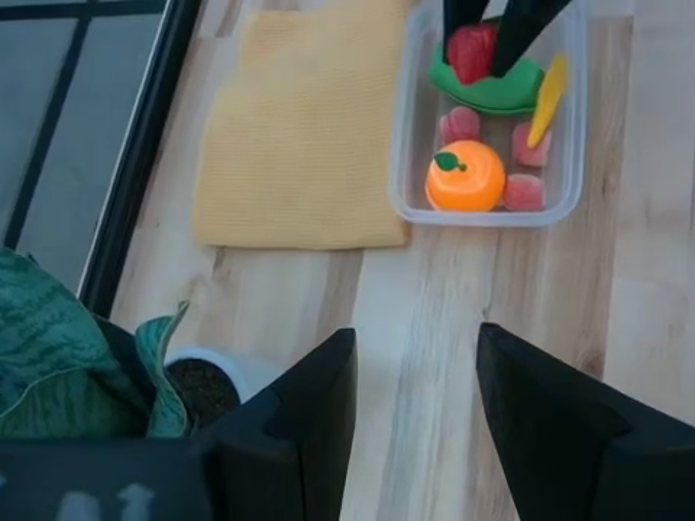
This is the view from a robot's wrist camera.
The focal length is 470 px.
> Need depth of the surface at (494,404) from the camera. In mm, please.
92 mm, roughly.
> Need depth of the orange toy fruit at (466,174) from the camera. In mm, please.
302 mm, roughly.
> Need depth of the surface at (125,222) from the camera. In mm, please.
439 mm, roughly.
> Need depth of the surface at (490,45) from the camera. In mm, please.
269 mm, roughly.
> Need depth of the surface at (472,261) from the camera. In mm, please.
335 mm, roughly.
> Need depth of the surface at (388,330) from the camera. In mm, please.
343 mm, roughly.
